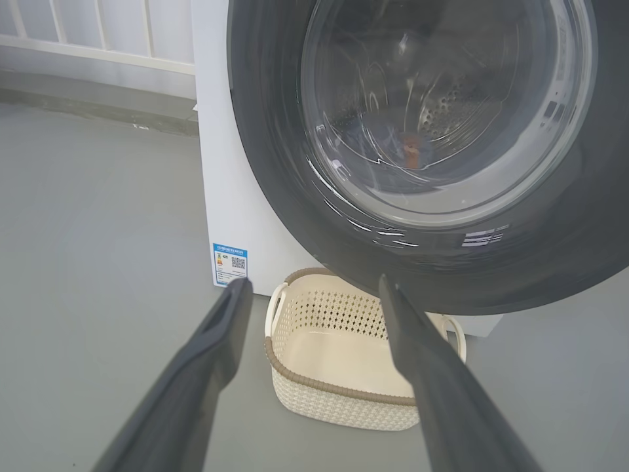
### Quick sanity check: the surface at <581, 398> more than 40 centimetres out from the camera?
Yes.

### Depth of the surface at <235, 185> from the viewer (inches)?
Around 19.7 inches.

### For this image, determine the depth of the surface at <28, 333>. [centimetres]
The surface at <28, 333> sits about 52.1 centimetres away.

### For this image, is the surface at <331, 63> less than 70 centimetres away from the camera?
Yes.

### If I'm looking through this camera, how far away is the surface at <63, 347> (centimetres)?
Roughly 51.3 centimetres from the viewpoint.

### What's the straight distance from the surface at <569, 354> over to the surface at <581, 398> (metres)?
Best guess: 0.099 metres.

